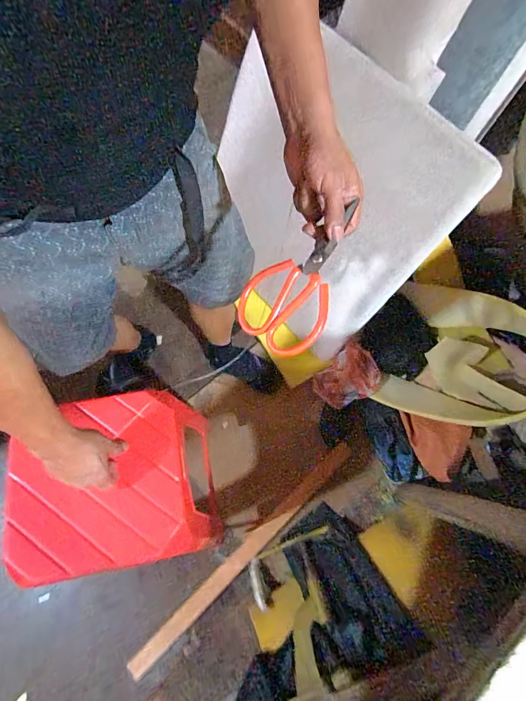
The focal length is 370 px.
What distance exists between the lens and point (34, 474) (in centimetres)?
60.0

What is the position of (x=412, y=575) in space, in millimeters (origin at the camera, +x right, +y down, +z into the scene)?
(391, 590, 956)

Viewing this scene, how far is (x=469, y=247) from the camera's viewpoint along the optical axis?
1174mm

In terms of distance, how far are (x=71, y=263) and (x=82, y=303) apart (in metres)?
0.088

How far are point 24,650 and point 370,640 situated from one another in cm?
93.5

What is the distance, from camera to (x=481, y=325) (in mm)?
1097

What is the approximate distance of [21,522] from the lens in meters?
0.569

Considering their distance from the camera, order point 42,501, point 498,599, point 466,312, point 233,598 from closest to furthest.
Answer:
point 42,501
point 498,599
point 233,598
point 466,312

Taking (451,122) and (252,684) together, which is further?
(252,684)

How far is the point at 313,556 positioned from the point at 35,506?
2.474 ft

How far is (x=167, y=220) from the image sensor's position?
1.797ft

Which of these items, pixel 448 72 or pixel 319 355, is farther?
pixel 319 355

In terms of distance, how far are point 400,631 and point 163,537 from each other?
2.276ft

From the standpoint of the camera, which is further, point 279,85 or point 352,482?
point 352,482

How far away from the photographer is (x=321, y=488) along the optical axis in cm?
113.5

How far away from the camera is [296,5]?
35.3 centimetres

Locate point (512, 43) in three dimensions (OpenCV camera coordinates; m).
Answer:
(0.460, -0.567, 0.672)

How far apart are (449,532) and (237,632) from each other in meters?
0.622

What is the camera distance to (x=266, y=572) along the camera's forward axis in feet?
3.376

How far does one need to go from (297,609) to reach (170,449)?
2.131 feet

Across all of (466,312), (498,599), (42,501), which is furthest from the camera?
(466,312)

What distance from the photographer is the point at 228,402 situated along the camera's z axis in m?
1.195

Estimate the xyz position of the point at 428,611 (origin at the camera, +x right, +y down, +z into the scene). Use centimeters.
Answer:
(40.6, 64.2, 89.7)
